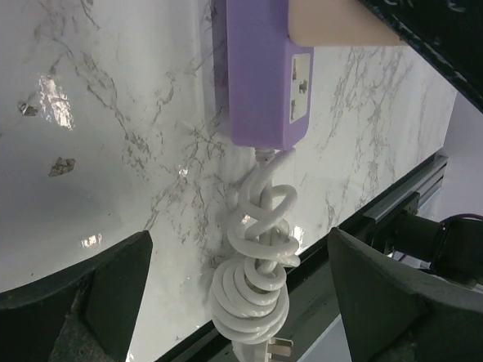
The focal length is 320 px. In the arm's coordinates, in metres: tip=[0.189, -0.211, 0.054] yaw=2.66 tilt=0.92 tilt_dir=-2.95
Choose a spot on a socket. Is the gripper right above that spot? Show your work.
Socket: at (261, 73)
Spot straight below the gripper: (176, 209)
Offset right in the image ≈ 0.028 m
Offset up in the image ≈ 0.072 m
Image right, in the arm's axes = (cos(yaw), sin(yaw)) = (cos(2.66), sin(2.66)) = (-0.886, 0.463)
Image up, in the arm's axes = (-sin(yaw), cos(yaw)) = (-0.463, -0.886)
Move = offset right · image right + offset up · image up = 0.028 · (-0.886, 0.463) + 0.072 · (-0.463, -0.886) = (-0.058, -0.051) m
New position = tip + move = (0.189, -0.211) + (-0.058, -0.051) = (0.131, -0.262) m
Length of the move = √((-0.058)² + (-0.051)²) = 0.077 m
Lined up (within 0.02 m)? 0.077 ≥ 0.02, so no
